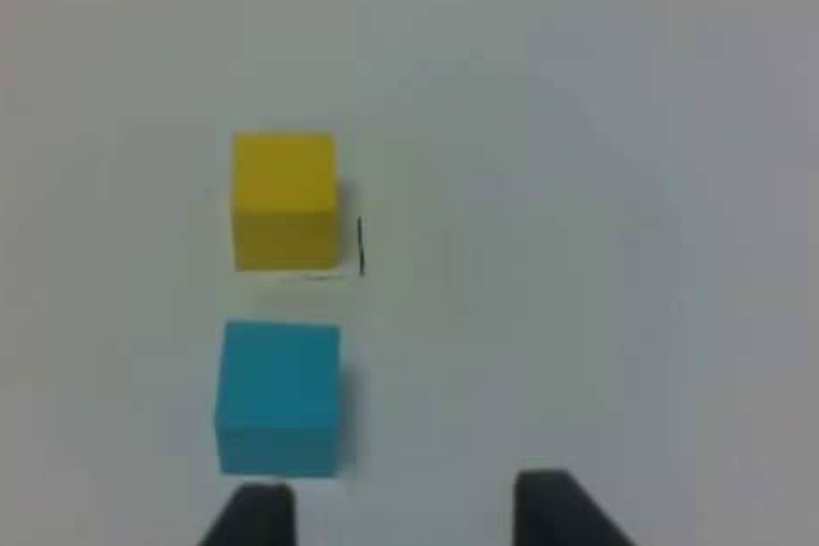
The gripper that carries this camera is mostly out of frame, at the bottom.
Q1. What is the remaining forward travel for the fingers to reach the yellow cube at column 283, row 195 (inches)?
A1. 11.6 in

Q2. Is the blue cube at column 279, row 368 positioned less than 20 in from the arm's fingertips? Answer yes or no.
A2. yes

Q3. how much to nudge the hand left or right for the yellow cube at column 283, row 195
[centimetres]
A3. left 2.3 cm

